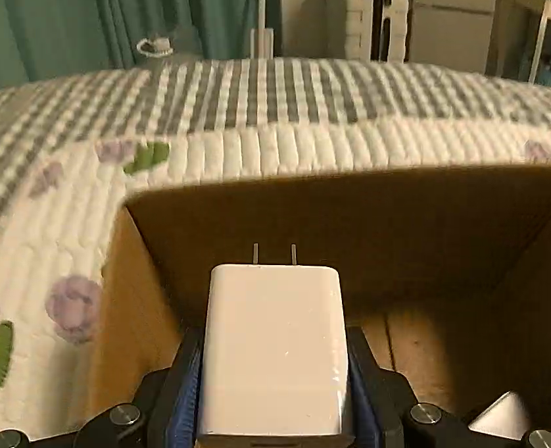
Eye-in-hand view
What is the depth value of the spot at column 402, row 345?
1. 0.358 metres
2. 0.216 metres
2
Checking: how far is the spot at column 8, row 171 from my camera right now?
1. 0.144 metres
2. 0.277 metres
2
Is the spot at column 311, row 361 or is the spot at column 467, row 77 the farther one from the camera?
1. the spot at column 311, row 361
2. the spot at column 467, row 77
2
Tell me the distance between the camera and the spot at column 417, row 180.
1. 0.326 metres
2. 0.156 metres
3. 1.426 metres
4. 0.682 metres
2
